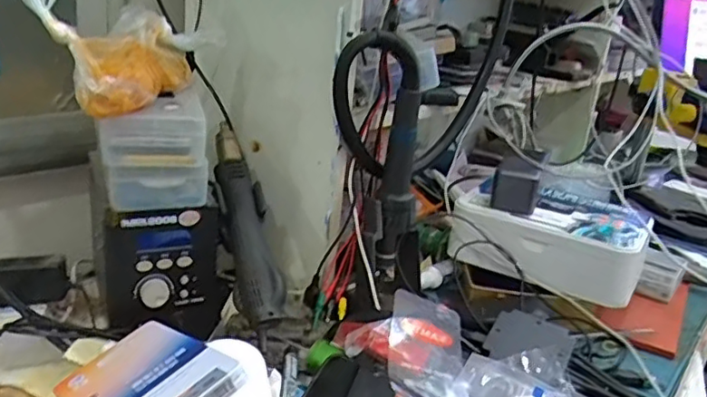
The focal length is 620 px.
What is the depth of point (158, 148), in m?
0.548
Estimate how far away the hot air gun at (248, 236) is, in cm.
65.0
